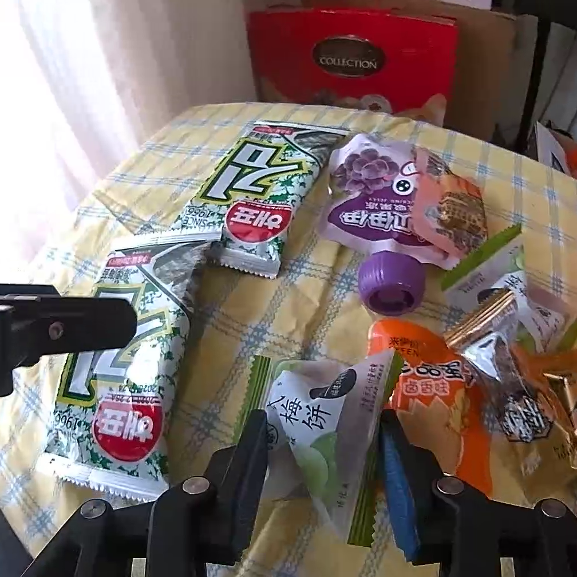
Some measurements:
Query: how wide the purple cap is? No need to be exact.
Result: 3 cm
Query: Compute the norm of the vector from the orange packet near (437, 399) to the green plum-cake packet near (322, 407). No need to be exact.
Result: 5 cm
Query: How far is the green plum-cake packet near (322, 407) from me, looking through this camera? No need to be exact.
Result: 11 cm
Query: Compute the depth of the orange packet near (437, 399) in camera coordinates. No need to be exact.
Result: 14 cm
